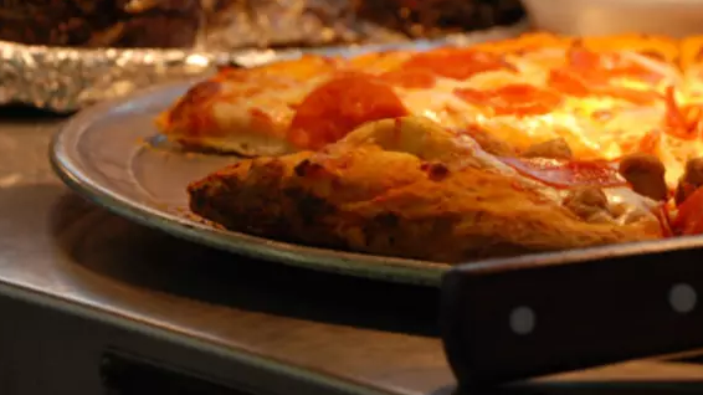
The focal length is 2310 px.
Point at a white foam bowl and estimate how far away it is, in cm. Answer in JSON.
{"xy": [652, 4], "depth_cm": 111.1}
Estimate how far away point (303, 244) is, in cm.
74.9
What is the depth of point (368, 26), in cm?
112.5
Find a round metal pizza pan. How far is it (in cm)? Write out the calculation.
Location: (163, 180)
Edges: (58, 132), (435, 285)
Apparent size = sqrt((435 - 58)^2 + (285 - 132)^2) = 407 px
Actual size ≈ 15.2 cm
Distance = focal length * actual size / apparent size = 2310 * 15.2 / 407 = 86.3 cm
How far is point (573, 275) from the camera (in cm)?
66.3
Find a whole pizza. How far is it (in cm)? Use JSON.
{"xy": [532, 143], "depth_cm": 83.4}
